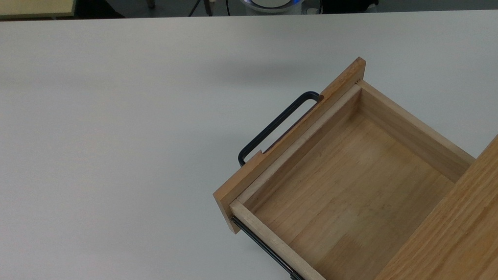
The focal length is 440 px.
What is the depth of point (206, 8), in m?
0.666
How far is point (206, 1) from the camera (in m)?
0.653
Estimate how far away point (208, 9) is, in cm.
66.8
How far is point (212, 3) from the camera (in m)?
0.660
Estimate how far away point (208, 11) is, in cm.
67.1
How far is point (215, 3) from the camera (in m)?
0.673
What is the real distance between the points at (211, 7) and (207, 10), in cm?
0.8
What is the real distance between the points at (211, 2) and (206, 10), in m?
0.016
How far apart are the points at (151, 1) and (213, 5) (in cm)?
9.9
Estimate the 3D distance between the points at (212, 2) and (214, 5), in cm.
0.8
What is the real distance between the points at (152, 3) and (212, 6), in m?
0.098
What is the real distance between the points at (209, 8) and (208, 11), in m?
0.006
